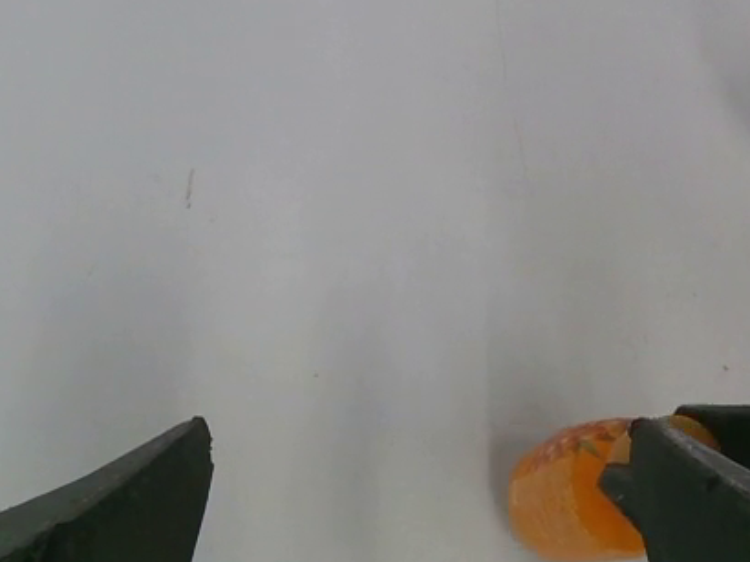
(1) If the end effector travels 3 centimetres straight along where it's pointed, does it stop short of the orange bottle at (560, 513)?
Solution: yep
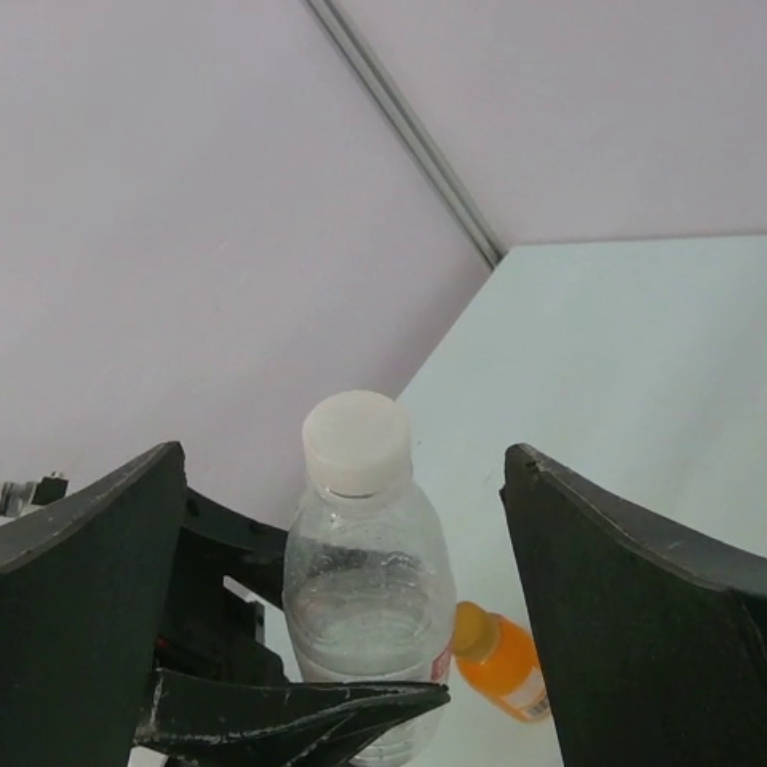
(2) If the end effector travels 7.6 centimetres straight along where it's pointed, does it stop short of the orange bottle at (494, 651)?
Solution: nope
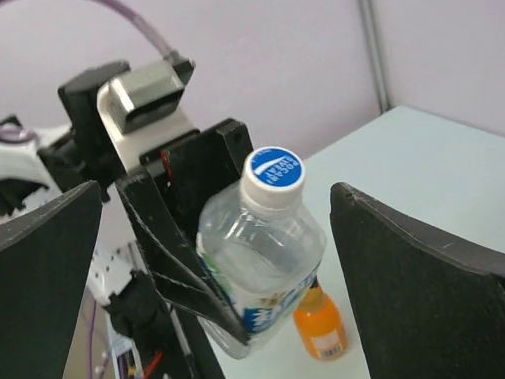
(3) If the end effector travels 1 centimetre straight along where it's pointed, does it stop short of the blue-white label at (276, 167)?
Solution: yep
